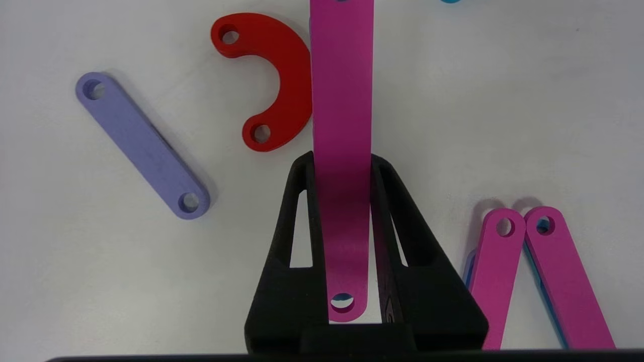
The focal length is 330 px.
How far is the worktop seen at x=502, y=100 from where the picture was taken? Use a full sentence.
The worktop seen at x=502, y=100 appears at a camera distance of 17.6 cm.
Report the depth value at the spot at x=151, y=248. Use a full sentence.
Looking through the camera, the spot at x=151, y=248 is about 16.9 cm away.
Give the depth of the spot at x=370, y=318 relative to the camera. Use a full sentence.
In this image, the depth of the spot at x=370, y=318 is roughly 17.0 cm.
